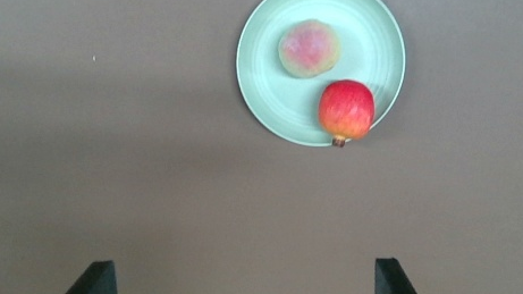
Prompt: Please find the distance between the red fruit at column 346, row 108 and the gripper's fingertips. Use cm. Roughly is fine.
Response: The fingertips are 40 centimeters from the red fruit at column 346, row 108.

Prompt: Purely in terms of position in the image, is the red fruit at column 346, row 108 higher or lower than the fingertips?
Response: The red fruit at column 346, row 108 is higher in the image.

